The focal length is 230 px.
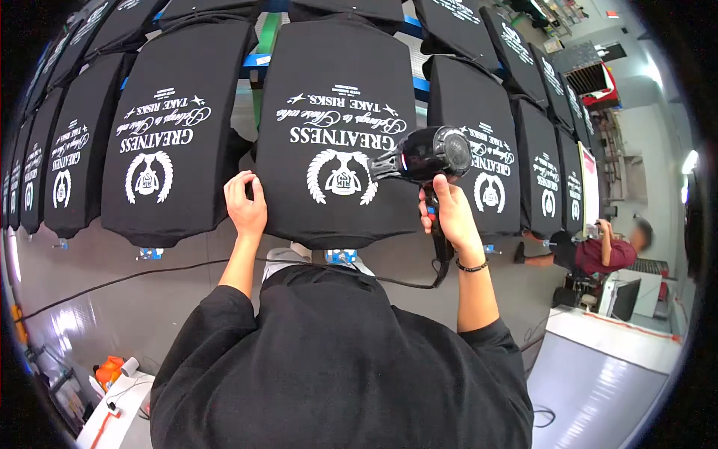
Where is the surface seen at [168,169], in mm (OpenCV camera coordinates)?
(-441, -134, 410)

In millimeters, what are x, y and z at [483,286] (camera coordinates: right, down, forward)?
(201, 94, 305)

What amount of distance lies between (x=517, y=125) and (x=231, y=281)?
1.152 m

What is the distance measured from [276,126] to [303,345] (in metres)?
0.465

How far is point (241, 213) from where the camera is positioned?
0.406 m

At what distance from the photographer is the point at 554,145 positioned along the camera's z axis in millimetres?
859

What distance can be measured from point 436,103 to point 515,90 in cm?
57.6

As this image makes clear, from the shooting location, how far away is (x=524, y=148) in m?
0.754

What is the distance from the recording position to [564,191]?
89.9 centimetres

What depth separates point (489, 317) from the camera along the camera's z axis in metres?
0.308

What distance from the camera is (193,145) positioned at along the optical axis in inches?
16.90

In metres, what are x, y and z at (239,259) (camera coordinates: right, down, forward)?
(-0.212, 0.064, 0.394)

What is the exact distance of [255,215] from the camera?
1.395ft

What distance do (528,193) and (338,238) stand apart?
0.832 metres

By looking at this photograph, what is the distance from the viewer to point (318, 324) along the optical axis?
262 millimetres

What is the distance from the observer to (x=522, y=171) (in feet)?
2.476
